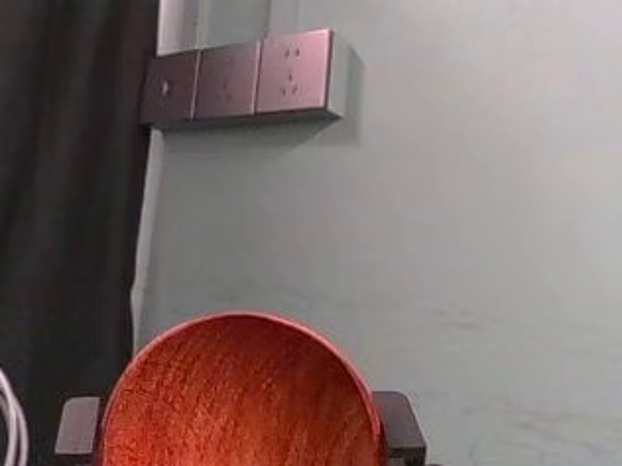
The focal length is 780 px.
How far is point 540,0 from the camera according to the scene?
72.9 cm

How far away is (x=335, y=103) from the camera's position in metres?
0.809

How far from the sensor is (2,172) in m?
0.843

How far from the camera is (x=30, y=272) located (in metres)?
0.864

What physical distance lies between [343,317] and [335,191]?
12.8 centimetres

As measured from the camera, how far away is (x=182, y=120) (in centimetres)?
89.7

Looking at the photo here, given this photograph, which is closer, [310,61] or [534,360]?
[534,360]

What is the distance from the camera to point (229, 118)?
0.873 m

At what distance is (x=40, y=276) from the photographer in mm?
870

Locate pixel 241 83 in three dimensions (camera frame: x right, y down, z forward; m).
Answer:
(-0.077, -0.166, 0.850)

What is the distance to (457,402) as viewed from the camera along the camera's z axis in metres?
0.734

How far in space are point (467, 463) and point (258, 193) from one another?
0.340 m

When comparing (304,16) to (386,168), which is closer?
(386,168)

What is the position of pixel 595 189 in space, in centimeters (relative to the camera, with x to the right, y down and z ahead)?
(23.3, -3.9, 69.2)

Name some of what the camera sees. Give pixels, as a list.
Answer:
- bowl (241, 455)

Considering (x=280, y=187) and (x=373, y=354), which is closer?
(x=373, y=354)

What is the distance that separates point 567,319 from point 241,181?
370 mm

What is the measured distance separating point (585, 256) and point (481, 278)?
0.292 feet
